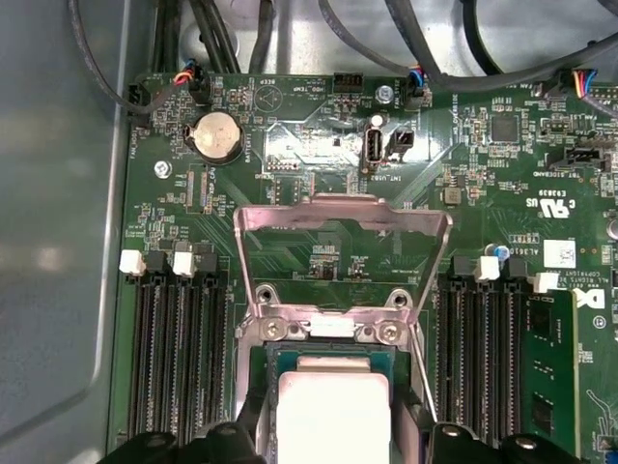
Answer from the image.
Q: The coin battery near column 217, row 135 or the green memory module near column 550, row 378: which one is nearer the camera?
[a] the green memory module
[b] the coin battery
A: a
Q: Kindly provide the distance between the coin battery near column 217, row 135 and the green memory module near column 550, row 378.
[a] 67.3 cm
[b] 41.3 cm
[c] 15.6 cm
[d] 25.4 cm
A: c
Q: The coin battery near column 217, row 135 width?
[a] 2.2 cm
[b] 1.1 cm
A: a
